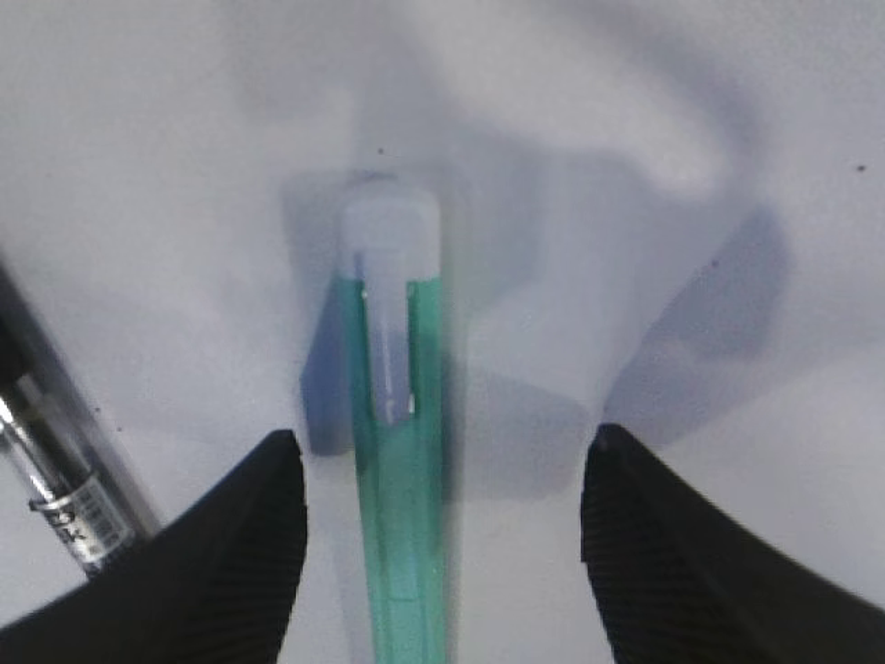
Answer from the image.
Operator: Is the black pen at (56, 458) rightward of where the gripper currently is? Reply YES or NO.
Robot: NO
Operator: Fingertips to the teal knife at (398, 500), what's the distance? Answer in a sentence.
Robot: The gap from the gripper tips to the teal knife at (398, 500) is around 1 cm.
